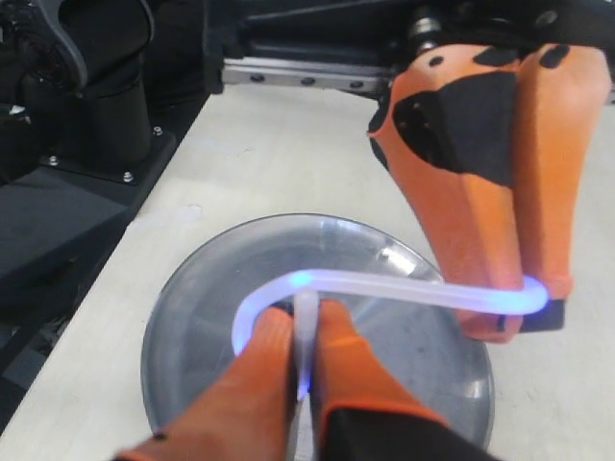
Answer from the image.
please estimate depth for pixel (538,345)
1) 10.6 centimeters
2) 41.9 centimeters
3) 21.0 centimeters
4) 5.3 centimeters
2
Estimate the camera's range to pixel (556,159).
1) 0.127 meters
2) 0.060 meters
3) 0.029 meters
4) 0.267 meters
1
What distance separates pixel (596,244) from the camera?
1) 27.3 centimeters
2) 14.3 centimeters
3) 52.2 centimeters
3
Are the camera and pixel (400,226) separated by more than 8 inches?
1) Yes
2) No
1
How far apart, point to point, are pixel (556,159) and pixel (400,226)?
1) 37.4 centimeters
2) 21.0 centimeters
1
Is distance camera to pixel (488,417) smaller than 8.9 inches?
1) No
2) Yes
1
